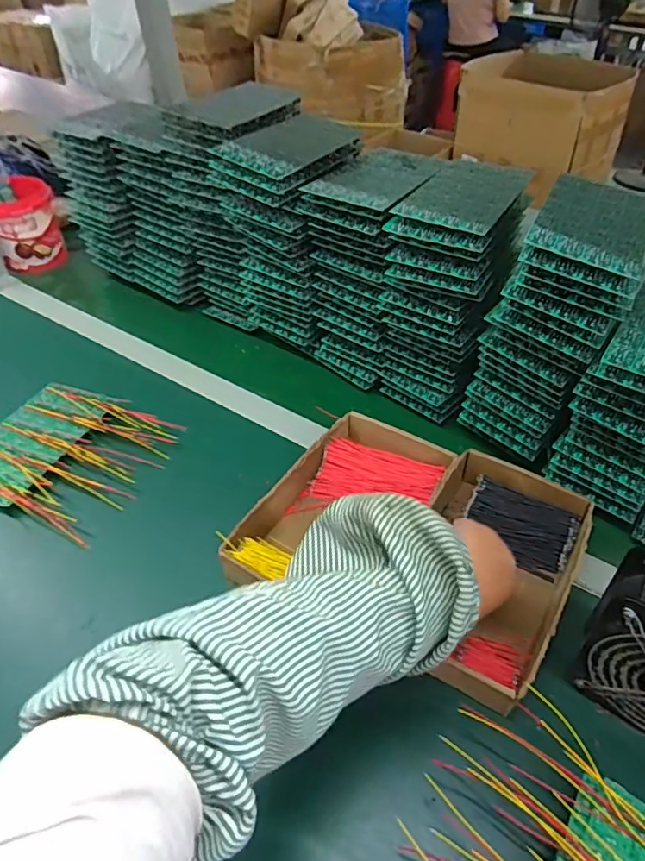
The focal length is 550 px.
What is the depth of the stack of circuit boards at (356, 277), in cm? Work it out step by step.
Edge pixels: (383, 148), (322, 365)
True span ≈ 29.6 cm
Span in pixels = √((383 − 322)² + (365 − 148)²) = 225 px
Depth = focal length × true span / span in pixels = 550 × 29.6 / 225 = 72.4 cm
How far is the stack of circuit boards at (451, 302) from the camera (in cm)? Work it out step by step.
Edge pixels: (469, 161), (409, 409)
True span ≈ 31.9 cm
Span in pixels = √((469 − 409)² + (409 − 161)²) = 255 px
Depth = focal length × true span / span in pixels = 550 × 31.9 / 255 = 68.8 cm
